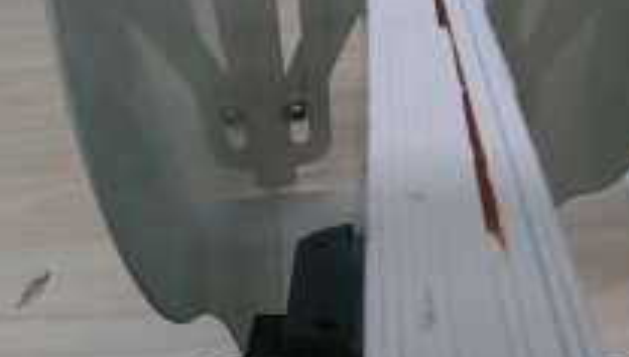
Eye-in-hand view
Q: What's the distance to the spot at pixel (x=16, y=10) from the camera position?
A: 35.4 cm
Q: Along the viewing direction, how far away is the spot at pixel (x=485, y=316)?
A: 6.2 cm
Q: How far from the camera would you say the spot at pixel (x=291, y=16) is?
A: 31.8 cm
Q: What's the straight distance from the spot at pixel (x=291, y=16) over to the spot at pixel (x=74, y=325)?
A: 17.4 cm
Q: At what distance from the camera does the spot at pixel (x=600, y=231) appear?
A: 23.3 cm
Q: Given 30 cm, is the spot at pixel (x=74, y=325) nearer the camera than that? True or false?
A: true
